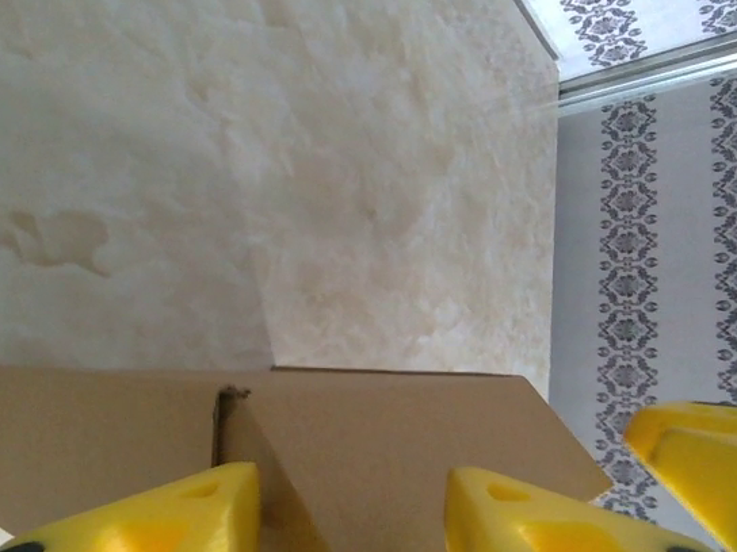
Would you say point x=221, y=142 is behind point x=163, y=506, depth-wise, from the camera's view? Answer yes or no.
Yes.
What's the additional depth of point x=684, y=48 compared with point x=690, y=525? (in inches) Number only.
4.8
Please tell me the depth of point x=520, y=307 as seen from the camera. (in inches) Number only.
23.8
